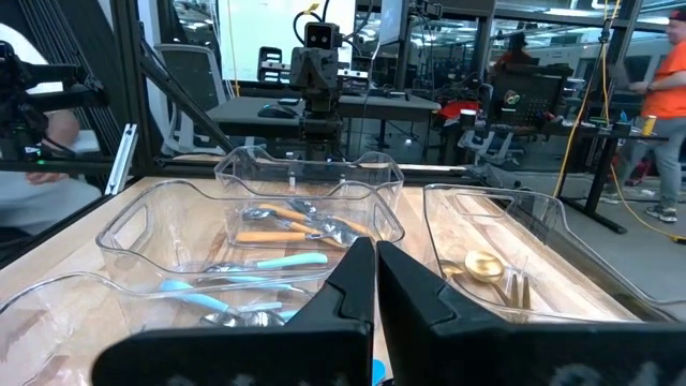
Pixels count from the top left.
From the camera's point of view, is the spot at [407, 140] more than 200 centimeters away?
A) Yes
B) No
A

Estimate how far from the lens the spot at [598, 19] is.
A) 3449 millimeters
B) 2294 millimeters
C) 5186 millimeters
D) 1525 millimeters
A

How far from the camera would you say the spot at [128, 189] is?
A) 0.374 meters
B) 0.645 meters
B

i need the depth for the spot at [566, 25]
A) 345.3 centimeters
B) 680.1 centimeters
A

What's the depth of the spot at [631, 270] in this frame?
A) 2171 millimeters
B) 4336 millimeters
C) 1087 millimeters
A

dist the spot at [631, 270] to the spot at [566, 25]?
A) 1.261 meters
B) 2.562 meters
B

